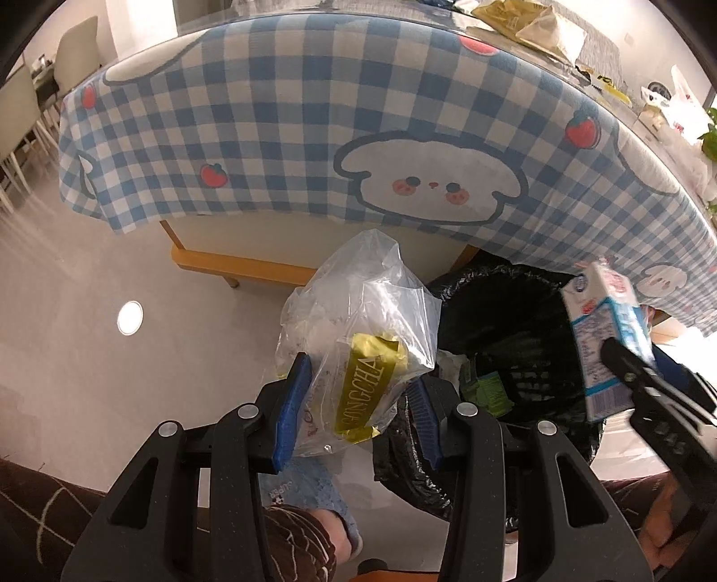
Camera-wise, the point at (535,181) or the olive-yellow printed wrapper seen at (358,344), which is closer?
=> The olive-yellow printed wrapper seen at (358,344).
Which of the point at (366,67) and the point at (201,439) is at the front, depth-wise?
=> The point at (201,439).
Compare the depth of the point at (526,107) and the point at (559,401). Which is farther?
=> The point at (559,401).
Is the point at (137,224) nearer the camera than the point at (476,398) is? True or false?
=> True.
